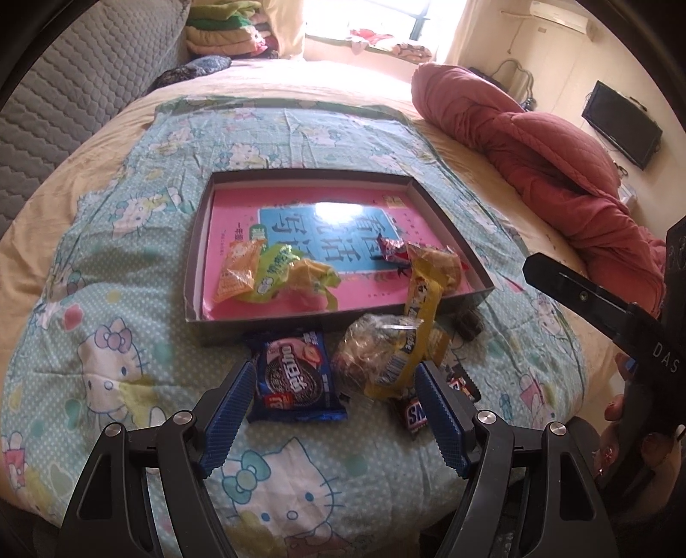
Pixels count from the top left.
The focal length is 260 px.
What depth does the camera see point (198,198) at? A rough figure will do. 299 mm
How much extra distance from the camera does point (227,103) have compared with point (514,286)? A rough figure will do. 156 mm
Does point (386,71) fall at a range of less than 5000 mm from the camera? yes
Say how far point (198,198) is from point (227,103). A rough figure will do. 401 mm
Is point (159,353) less than 300 mm away from where the picture was taken? yes
I'm trying to figure out if point (477,194) or point (153,307) is closer to the camera. Which? point (153,307)
